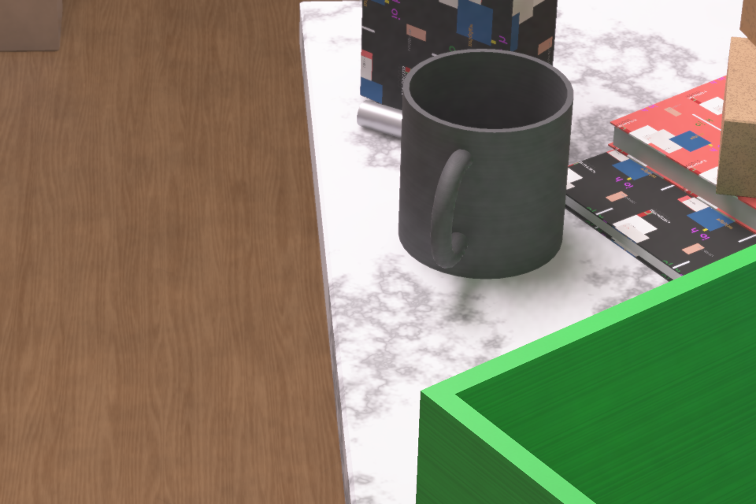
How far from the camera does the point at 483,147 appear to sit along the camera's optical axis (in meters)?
1.114

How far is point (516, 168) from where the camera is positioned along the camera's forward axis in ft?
3.683

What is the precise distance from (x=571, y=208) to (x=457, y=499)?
1.686 ft

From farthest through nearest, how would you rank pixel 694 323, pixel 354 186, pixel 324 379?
1. pixel 324 379
2. pixel 354 186
3. pixel 694 323

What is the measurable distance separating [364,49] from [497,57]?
0.127m

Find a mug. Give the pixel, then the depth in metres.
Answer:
[481,174], 1.122 metres

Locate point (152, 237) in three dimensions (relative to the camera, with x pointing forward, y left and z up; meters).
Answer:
(2.611, 0.246, 0.016)

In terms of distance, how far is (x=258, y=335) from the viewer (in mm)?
2461

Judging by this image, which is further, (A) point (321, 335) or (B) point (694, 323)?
(A) point (321, 335)

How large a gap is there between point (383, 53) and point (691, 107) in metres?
0.166

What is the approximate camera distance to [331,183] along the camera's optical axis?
122.4cm

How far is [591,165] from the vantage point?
122.8 cm

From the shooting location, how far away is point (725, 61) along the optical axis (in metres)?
1.346

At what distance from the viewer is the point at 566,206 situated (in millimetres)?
1209

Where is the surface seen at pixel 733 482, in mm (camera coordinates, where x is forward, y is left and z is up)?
(822, -122, -79)

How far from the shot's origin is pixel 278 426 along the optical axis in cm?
233.2

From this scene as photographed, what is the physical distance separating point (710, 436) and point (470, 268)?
14.24 inches

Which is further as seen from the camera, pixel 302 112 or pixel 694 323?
pixel 302 112
